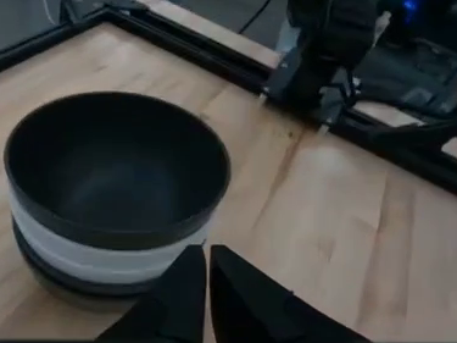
The distance separating the top black bowl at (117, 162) from the fingertips is 23.1 cm.
